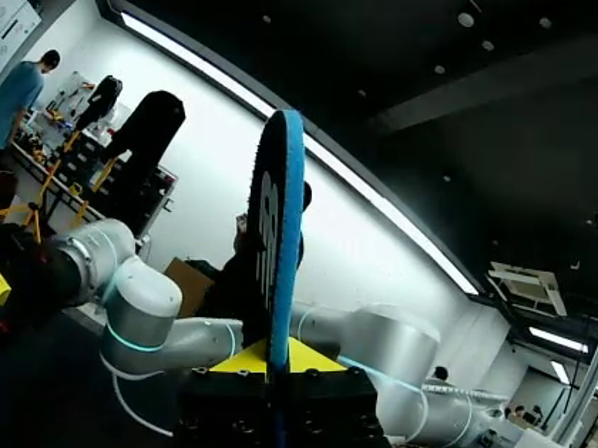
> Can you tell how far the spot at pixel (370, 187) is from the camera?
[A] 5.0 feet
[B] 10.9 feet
B
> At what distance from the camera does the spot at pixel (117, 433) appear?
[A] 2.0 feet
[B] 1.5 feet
B
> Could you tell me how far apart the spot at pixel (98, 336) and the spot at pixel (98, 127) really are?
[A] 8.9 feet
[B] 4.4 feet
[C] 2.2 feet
A
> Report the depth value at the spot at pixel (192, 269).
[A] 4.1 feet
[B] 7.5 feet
B
